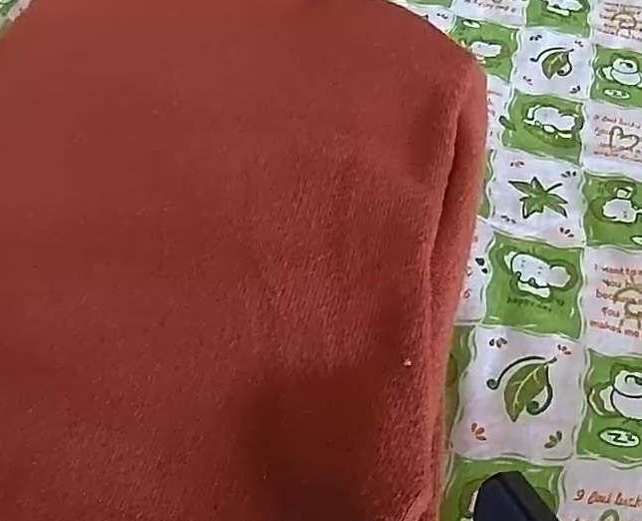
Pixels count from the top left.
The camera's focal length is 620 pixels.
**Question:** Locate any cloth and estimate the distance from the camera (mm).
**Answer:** (184, 291), 184 millimetres

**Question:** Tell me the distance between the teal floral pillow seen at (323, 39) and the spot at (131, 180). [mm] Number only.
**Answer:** no teal floral pillow in view

